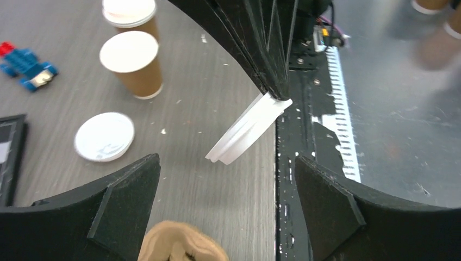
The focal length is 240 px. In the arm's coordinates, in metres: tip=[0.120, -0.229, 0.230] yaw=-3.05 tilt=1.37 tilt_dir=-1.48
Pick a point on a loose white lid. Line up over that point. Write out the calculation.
Loose white lid: pixel (105, 136)
Going straight down, the gripper lands at: (233, 216)
Gap right in the image ≈ -0.213 m
Gap up in the image ≈ 0.126 m
Image right, in the arm's axes = (cos(yaw), sin(yaw)) = (cos(-3.05), sin(-3.05)) = (-0.996, -0.091)
Image up, in the arm's axes = (-sin(yaw), cos(yaw)) = (0.091, -0.996)
Move = gap right × image right + gap up × image up = -0.213 × (-0.996, -0.091) + 0.126 × (0.091, -0.996) = (0.224, -0.106) m
Goal = tip + move = (0.120, -0.229) + (0.224, -0.106) = (0.344, -0.335) m
Length of the move = √(0.224² + (-0.106)²) = 0.248 m
Lined up before moving (within 0.02 m)? 0.248 ≥ 0.02, so no
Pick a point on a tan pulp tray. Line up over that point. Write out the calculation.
Tan pulp tray: pixel (181, 245)
Going straight down, the gripper lands at: (233, 216)
Gap right in the image ≈ -0.062 m
Gap up in the image ≈ -0.041 m
Image right, in the arm's axes = (cos(yaw), sin(yaw)) = (cos(-3.05), sin(-3.05)) = (-0.996, -0.091)
Image up, in the arm's axes = (-sin(yaw), cos(yaw)) = (0.091, -0.996)
Move = gap right × image right + gap up × image up = -0.062 × (-0.996, -0.091) + (-0.041) × (0.091, -0.996) = (0.058, 0.046) m
Goal = tip + move = (0.120, -0.229) + (0.058, 0.046) = (0.178, -0.183) m
Length of the move = √(0.058² + 0.046²) = 0.074 m
Lined up before moving (within 0.02 m)? 0.074 ≥ 0.02, so no
